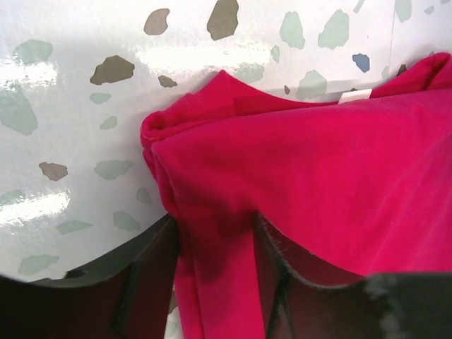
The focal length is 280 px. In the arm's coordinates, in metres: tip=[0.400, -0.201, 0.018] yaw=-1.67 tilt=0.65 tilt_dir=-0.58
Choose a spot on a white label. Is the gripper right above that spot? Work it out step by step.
White label: at (353, 95)
Spot straight below the gripper: (215, 217)
Offset right in the image ≈ 0.092 m
Offset up in the image ≈ 0.063 m
Image right, in the arm's axes = (cos(yaw), sin(yaw)) = (cos(-1.67), sin(-1.67)) = (-0.099, -0.995)
Image up, in the arm's axes = (-sin(yaw), cos(yaw)) = (0.995, -0.099)
Move = offset right × image right + offset up × image up = 0.092 × (-0.099, -0.995) + 0.063 × (0.995, -0.099) = (0.054, -0.098) m
New position = tip + move = (0.400, -0.201) + (0.054, -0.098) = (0.454, -0.299) m
Length of the move = √(0.054² + (-0.098)²) = 0.112 m
Lined up (within 0.02 m)? 0.112 ≥ 0.02, so no
